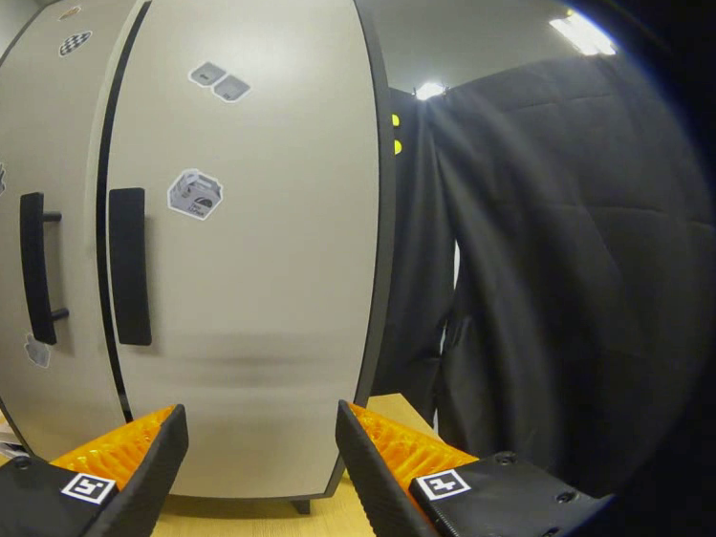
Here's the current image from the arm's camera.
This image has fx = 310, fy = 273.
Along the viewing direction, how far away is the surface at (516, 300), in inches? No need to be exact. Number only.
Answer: 34
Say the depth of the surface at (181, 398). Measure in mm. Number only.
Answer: 243
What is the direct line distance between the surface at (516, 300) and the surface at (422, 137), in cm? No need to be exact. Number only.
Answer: 84
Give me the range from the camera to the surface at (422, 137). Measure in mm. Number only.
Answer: 1222
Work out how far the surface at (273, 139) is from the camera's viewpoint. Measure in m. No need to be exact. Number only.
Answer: 0.24
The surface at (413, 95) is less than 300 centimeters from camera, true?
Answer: yes
